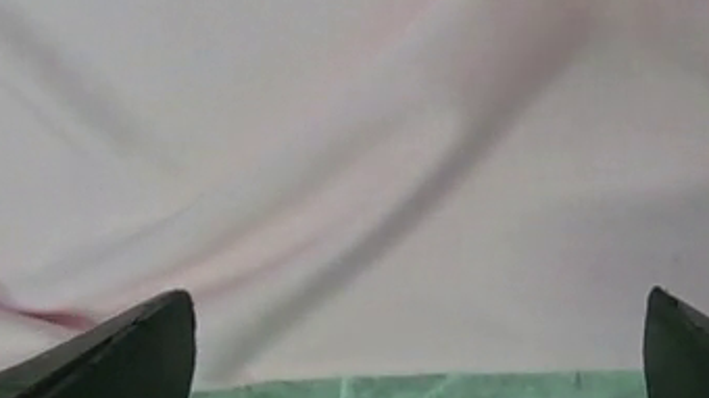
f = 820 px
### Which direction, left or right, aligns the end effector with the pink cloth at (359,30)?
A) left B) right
A

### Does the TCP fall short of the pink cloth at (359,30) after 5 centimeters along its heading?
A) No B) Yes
B

